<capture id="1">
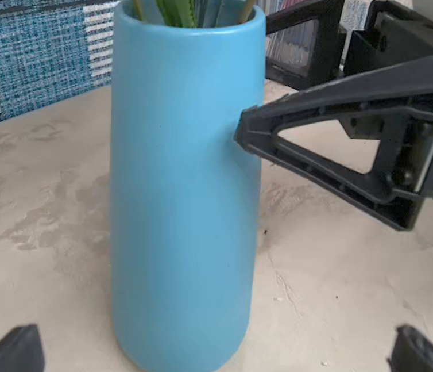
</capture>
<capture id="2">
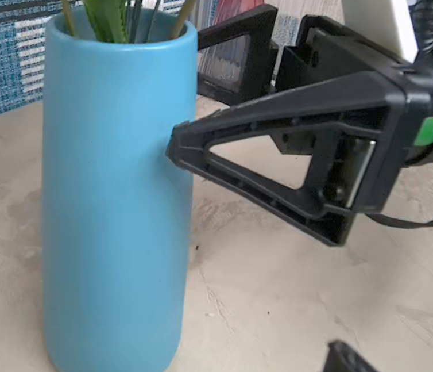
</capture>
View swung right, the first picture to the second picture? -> Yes
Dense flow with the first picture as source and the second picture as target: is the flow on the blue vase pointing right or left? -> Left
